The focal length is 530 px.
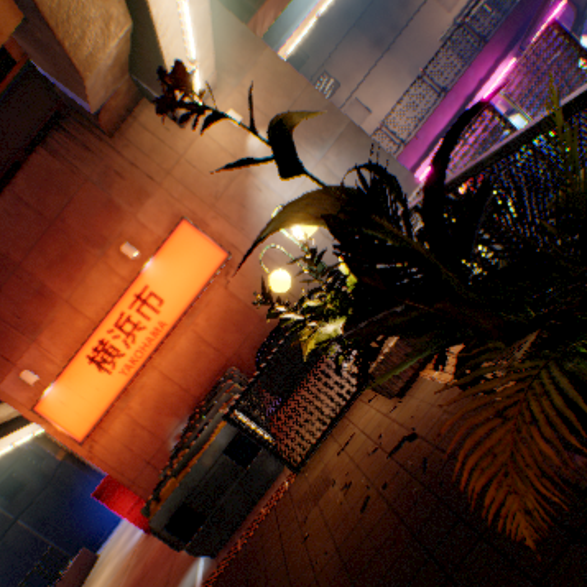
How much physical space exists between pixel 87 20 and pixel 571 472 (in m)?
10.1

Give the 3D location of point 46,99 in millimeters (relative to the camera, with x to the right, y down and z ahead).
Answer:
(-6580, -5047, 15060)

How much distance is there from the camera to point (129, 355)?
1458 centimetres

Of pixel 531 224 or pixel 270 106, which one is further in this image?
pixel 270 106

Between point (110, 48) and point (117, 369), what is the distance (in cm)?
784

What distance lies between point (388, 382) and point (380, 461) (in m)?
0.88

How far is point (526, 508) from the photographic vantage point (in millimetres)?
1648

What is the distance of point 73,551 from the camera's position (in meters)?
37.5

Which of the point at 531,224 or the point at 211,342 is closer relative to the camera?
the point at 531,224

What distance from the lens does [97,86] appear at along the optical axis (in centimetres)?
1184

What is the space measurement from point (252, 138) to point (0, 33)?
23.6 feet

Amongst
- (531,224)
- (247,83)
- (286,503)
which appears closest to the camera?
(531,224)

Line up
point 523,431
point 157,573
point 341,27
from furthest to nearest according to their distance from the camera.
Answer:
point 341,27, point 157,573, point 523,431

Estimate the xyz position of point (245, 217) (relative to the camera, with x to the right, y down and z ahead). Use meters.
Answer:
(-1.32, -2.02, 15.35)

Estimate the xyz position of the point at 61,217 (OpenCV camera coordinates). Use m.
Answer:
(-6.28, -1.93, 14.82)

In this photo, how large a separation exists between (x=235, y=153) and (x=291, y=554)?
12.4m

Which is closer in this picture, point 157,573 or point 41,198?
point 157,573

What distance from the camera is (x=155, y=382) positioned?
1480cm

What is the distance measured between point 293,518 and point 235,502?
193cm

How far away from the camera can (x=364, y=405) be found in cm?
623

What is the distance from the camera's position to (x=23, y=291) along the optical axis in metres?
14.6

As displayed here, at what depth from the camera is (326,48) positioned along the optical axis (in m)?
41.8

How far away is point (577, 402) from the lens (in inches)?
61.0
